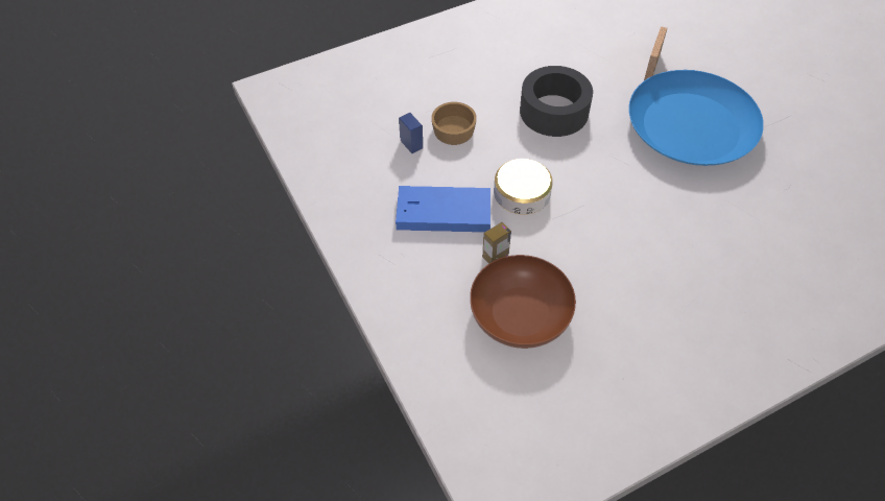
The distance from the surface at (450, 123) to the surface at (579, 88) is 21 centimetres.
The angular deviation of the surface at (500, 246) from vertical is 0°.
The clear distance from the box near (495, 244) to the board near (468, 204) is 3 centimetres.
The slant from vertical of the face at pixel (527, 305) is 90°.
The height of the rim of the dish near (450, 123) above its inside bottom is 2 centimetres.
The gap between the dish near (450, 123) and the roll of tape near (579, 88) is 8 centimetres.
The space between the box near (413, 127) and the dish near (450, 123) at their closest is 3 centimetres.
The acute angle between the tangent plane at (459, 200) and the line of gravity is 90°.
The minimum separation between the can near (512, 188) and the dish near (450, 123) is 9 centimetres.
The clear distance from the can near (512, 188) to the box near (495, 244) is 6 centimetres.
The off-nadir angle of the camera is 35°.
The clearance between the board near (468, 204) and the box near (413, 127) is 8 centimetres.
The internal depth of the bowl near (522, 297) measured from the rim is 3 centimetres.
